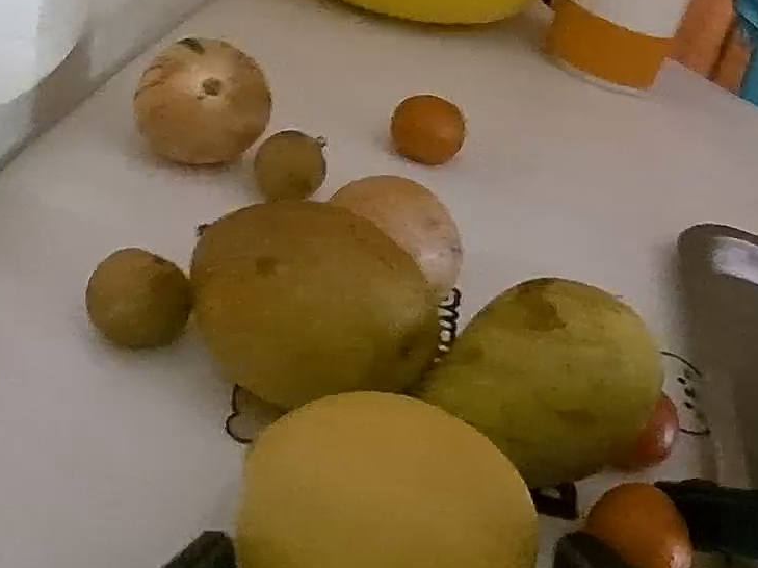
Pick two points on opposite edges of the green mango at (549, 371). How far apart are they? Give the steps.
Real size ≈ 5.3 cm
Endpoints: (477, 314), (639, 444)
Apparent size = sqrt((639 - 477)^2 + (444 - 314)^2) = 208 px
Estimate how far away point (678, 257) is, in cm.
32.7
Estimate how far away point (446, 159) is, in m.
0.33
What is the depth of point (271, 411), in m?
0.21
